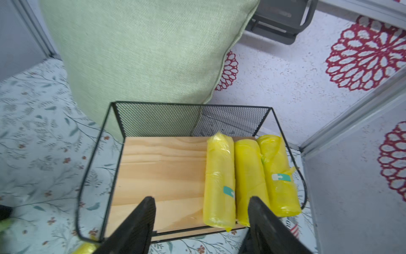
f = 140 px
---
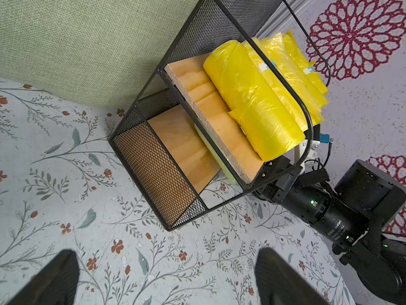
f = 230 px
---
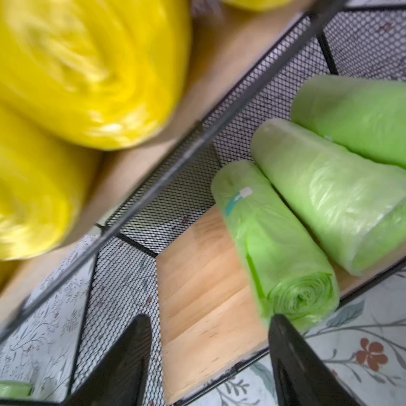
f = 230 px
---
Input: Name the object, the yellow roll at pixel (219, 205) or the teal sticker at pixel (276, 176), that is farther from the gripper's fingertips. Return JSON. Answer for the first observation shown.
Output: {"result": "teal sticker"}
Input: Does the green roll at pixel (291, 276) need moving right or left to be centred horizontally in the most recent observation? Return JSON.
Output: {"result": "left"}
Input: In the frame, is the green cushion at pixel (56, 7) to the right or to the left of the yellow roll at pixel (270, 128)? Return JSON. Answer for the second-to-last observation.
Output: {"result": "left"}
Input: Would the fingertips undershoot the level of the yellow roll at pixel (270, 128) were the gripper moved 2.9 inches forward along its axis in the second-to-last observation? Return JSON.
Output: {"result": true}
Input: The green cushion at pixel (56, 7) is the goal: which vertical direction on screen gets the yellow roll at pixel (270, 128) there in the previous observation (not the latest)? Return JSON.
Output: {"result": "up"}
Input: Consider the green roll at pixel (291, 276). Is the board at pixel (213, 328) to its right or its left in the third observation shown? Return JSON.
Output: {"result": "left"}
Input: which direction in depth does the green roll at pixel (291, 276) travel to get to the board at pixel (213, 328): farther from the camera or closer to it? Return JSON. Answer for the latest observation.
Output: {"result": "farther"}
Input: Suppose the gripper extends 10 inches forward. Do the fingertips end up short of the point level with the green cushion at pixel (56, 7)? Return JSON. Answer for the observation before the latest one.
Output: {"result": false}
